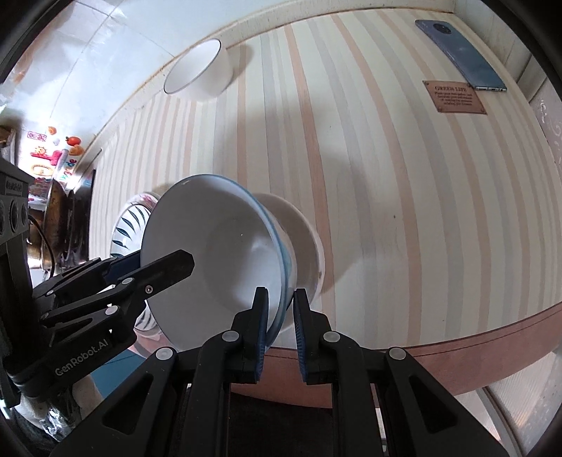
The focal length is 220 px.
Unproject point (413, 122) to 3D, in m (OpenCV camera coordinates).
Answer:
(0.134, -0.115, 0.161)

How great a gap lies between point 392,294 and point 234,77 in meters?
0.347

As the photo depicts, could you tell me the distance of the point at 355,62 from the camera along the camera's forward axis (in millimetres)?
185

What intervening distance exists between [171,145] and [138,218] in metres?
0.128

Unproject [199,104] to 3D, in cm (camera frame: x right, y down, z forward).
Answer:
(-12.6, -21.1, 27.7)

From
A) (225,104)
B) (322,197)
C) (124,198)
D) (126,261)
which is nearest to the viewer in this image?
(126,261)

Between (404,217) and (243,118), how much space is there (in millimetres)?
215

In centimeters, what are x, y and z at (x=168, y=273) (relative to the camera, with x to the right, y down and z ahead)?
(-6.7, 2.1, 11.8)

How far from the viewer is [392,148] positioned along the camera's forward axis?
17.1 cm

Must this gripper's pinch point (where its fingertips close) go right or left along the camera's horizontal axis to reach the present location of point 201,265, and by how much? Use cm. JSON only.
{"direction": "left", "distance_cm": 6.3}

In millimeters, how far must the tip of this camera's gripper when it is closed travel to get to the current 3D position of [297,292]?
25

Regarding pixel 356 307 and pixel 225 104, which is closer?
pixel 356 307

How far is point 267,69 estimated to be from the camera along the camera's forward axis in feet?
0.762

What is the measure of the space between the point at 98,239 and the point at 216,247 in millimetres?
470

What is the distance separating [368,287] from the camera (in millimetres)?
176

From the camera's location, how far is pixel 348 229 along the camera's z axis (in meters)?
0.186

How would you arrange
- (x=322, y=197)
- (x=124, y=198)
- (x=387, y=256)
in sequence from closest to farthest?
(x=387, y=256)
(x=322, y=197)
(x=124, y=198)

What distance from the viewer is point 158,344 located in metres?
0.284

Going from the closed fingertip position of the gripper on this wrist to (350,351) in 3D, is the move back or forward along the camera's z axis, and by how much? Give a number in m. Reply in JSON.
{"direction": "back", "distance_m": 0.062}

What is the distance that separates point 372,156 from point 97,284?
0.255 metres

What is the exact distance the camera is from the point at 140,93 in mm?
323

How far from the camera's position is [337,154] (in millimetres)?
193

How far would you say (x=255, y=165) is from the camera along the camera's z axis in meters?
0.228

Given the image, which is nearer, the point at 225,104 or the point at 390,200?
the point at 390,200

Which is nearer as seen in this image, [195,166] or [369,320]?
[369,320]

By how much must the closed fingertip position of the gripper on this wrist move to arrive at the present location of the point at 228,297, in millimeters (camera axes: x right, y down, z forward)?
(-42, 11, 36)

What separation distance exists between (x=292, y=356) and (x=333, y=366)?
0.154 m
